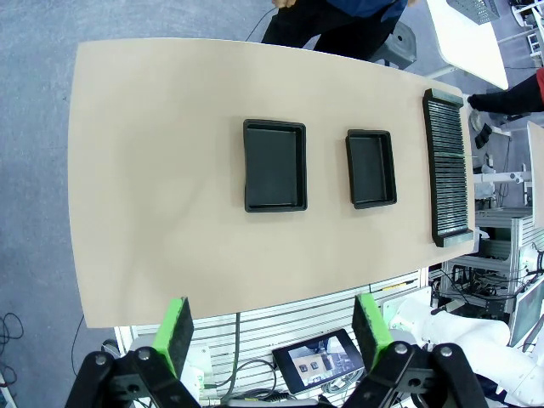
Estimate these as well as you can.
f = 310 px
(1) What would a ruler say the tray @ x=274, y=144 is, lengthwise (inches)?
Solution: 7.5 inches
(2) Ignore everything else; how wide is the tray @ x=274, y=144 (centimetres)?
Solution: 13.0 centimetres
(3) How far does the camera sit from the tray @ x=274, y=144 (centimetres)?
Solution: 65.6 centimetres
